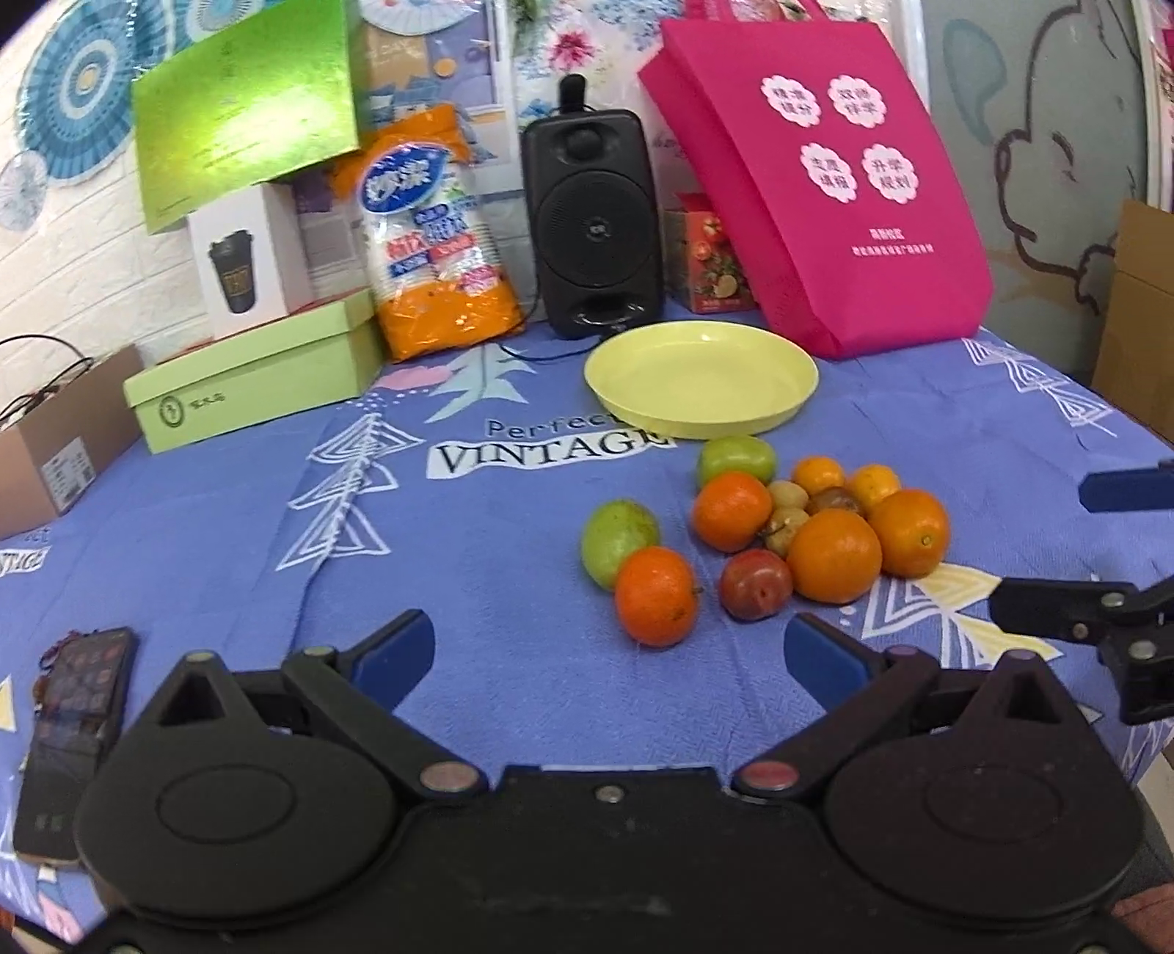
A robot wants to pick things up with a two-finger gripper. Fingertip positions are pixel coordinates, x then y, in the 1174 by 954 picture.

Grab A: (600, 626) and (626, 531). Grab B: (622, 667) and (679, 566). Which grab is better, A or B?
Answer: B

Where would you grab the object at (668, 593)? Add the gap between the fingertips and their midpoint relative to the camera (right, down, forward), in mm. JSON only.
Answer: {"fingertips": [[573, 602], [748, 625]], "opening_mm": 77, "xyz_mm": [22, 56, 228]}

